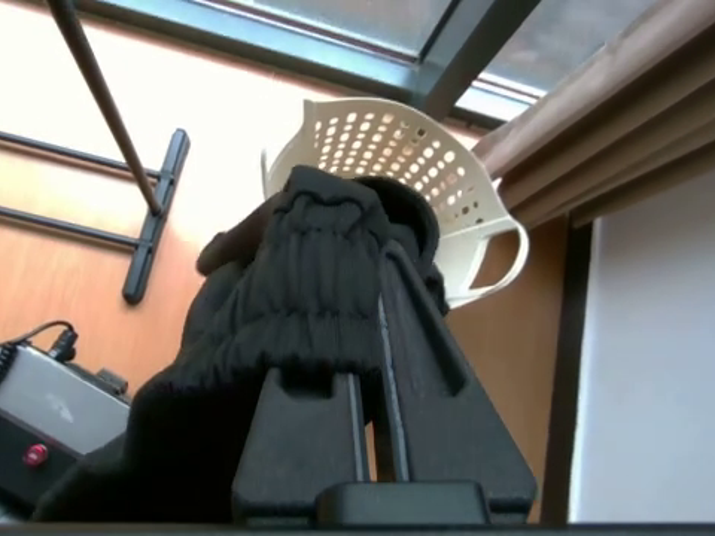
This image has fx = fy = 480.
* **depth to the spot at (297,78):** 114.9 cm
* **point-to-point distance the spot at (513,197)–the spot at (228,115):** 65.7 cm
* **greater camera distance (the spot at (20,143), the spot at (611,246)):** the spot at (611,246)
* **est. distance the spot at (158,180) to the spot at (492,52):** 70.8 cm
